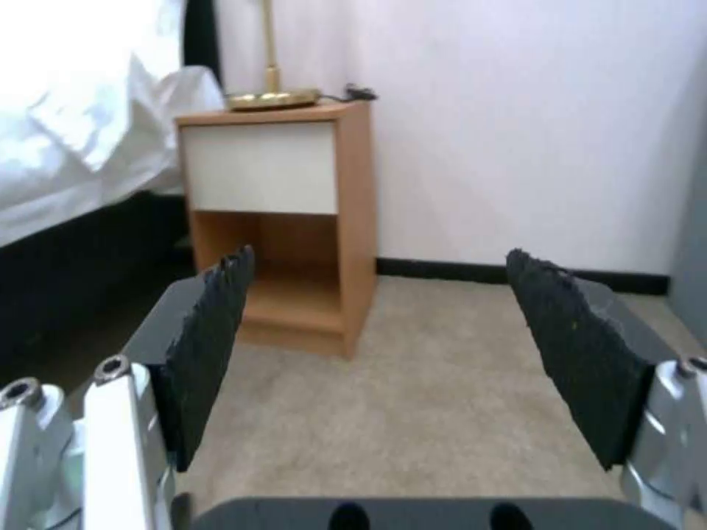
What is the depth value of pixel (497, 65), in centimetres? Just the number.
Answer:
96.6
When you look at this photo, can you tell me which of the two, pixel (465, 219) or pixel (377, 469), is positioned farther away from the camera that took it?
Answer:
pixel (465, 219)
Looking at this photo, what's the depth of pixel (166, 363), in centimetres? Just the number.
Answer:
7.8
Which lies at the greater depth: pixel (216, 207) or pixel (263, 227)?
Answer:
pixel (263, 227)
